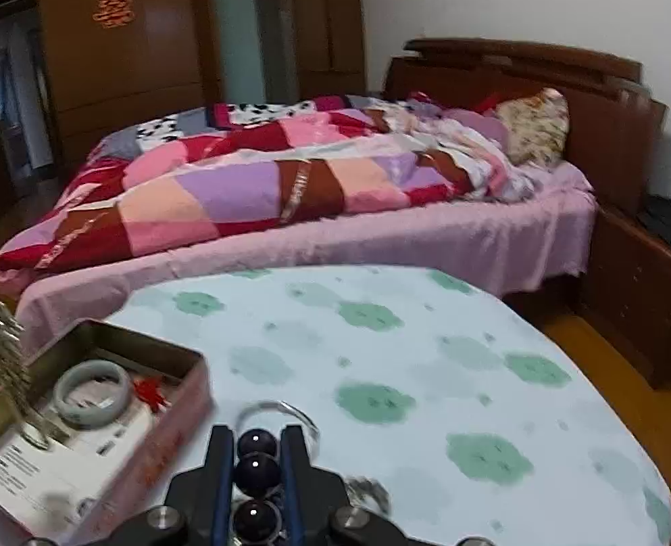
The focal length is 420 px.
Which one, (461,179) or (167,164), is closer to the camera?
(167,164)

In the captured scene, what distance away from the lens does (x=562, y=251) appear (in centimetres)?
134.5

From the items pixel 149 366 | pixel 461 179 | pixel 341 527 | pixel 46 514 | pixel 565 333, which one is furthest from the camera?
pixel 565 333

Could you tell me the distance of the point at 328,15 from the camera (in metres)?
3.05

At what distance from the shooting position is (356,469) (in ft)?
0.90

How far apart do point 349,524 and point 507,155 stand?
5.537 ft

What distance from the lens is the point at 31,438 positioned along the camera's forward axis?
0.827 feet

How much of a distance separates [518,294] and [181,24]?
2.98 metres

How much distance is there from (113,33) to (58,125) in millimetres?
859

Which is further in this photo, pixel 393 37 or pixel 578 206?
pixel 393 37

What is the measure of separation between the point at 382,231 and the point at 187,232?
488 millimetres

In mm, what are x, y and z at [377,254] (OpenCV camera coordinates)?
(108, -48, 1066)

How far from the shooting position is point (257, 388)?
0.34m

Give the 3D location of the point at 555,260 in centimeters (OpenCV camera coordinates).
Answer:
(80.2, -7.0, 134.8)

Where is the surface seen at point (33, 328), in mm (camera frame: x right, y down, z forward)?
(-697, 111, 772)

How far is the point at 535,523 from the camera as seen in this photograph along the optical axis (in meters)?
0.22

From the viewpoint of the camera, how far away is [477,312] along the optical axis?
0.44m

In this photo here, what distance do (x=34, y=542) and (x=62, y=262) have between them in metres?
0.96

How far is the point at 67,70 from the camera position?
2.43m

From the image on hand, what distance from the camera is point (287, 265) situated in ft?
3.23

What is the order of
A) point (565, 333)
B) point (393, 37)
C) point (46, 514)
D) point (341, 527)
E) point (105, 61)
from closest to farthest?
point (341, 527) → point (46, 514) → point (565, 333) → point (105, 61) → point (393, 37)

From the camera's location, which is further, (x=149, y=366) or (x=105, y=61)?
(x=105, y=61)

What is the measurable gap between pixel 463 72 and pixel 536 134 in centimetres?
82.5
